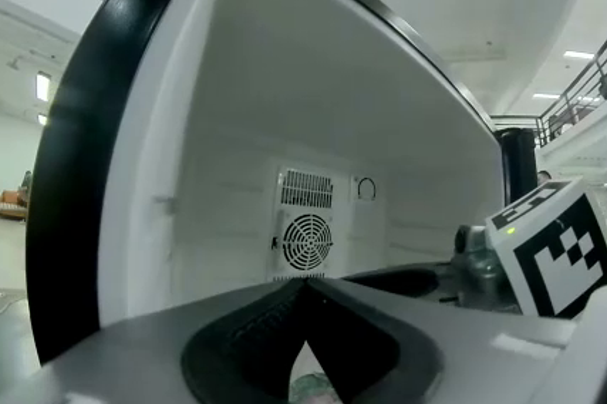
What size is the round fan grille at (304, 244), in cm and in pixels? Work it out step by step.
Physical size ≈ 7.9 cm
Edges: (287, 262), (325, 223)
Apparent size = √((325 − 287)² + (262 − 223)²) = 54 px
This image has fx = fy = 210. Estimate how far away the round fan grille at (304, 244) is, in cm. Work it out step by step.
Distance from the camera = focal length × physical size / apparent size = 210 × 7.9 / 54 = 30.7 cm
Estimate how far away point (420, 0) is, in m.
3.819
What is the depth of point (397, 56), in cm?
12.5
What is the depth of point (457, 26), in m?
4.161
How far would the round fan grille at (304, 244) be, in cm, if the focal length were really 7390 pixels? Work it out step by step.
Distance from the camera = focal length × physical size / apparent size = 7390 × 7.9 / 54 = 1081.1 cm
